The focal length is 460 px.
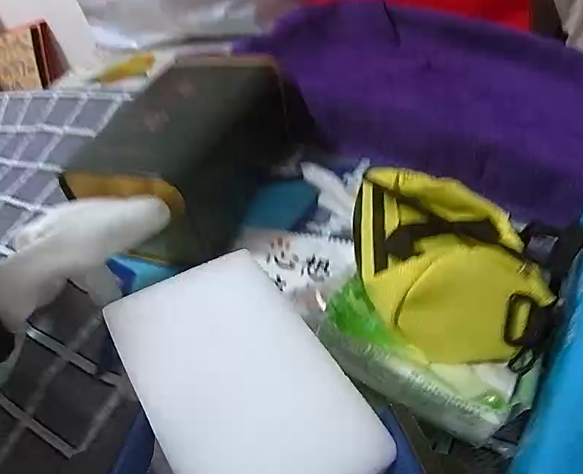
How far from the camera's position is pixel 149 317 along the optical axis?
0.121 metres

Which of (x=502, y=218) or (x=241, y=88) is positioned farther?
(x=241, y=88)

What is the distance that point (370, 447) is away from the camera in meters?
0.097

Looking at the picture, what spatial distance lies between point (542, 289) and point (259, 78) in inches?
7.14

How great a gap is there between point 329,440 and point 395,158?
0.188 metres

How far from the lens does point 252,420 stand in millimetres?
102

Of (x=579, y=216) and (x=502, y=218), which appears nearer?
(x=502, y=218)

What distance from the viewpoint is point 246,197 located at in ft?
0.797

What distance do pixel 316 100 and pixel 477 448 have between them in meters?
0.202

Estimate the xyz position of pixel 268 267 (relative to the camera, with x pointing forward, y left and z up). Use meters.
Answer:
(0.217, 0.011, -0.015)

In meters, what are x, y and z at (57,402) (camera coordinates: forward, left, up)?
(0.178, 0.107, -0.073)

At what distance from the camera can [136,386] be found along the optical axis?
110mm

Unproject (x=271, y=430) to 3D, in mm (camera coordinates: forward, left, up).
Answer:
(101, 5, -45)

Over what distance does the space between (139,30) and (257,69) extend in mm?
289

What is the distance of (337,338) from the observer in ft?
0.452

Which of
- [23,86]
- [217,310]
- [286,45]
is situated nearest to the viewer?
[217,310]

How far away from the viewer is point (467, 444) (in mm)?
150

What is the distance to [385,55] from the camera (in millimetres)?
373

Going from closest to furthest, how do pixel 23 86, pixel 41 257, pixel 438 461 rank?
pixel 438 461
pixel 41 257
pixel 23 86

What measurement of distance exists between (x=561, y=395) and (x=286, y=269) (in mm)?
137

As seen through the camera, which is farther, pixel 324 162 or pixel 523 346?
pixel 324 162

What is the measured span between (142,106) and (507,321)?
20.7 centimetres

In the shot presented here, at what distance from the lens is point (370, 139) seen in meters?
0.257
